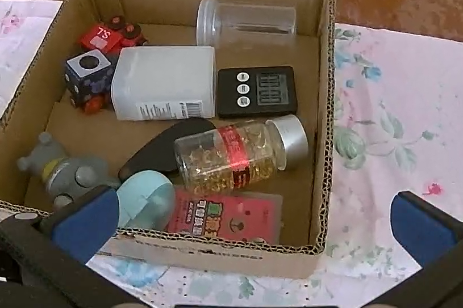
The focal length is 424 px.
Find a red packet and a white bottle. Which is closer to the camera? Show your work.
Red packet: pixel (228, 213), depth ≈ 30.3 cm
White bottle: pixel (164, 83), depth ≈ 33.5 cm
Compare the depths: 30.3 < 33.5
Answer: red packet
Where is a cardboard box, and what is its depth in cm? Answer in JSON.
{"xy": [327, 103], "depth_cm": 30.1}
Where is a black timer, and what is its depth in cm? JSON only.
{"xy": [256, 91], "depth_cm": 37.1}
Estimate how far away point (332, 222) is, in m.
0.322
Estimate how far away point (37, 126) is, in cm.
33.8
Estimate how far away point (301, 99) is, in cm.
37.8
